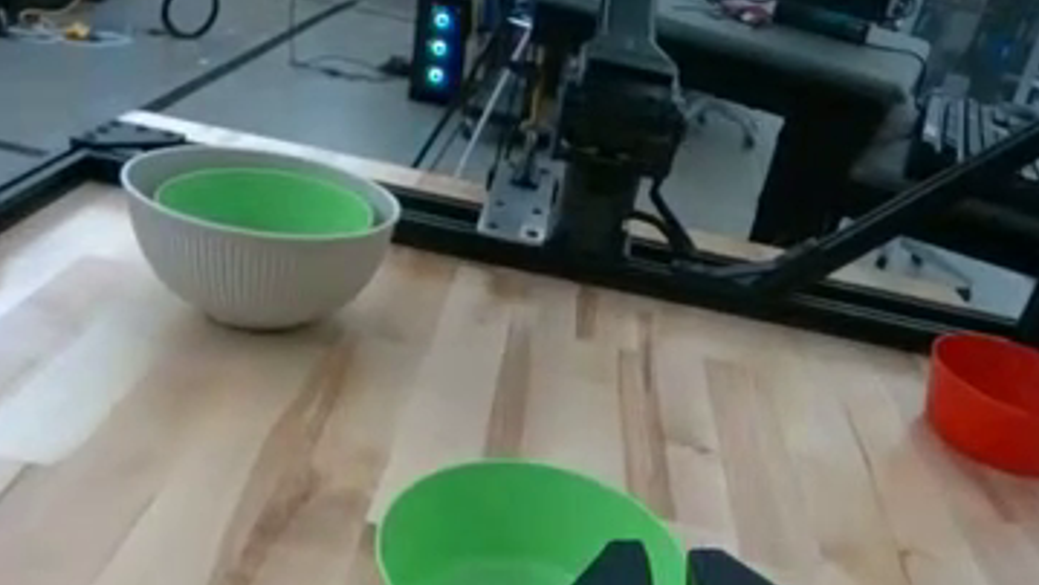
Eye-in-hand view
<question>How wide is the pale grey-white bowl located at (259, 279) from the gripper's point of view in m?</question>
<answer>0.127 m</answer>
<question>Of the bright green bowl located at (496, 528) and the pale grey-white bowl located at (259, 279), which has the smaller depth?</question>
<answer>the bright green bowl</answer>
